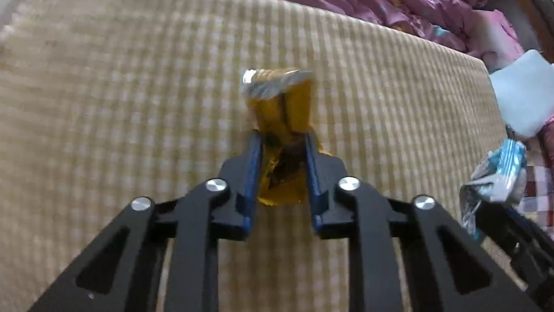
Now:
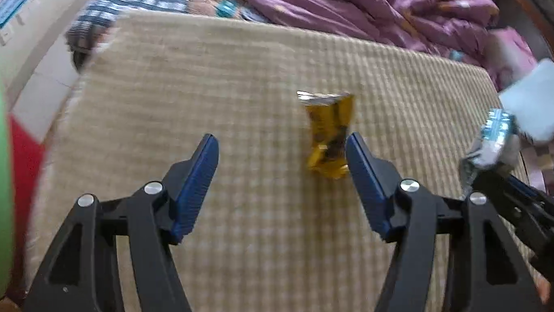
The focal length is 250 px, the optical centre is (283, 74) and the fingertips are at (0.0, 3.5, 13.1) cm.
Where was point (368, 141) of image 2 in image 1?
[331, 149]
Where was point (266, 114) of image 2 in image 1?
[196, 118]
